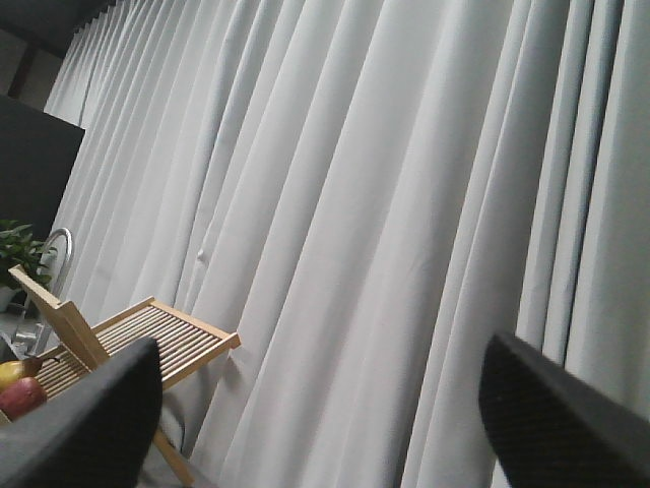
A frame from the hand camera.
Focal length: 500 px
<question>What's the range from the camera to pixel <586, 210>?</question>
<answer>~0.581 m</answer>
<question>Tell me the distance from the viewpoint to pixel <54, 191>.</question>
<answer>~2.376 m</answer>
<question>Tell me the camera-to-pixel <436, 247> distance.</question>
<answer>~0.737 m</answer>
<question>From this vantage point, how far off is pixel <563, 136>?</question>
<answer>~0.612 m</answer>
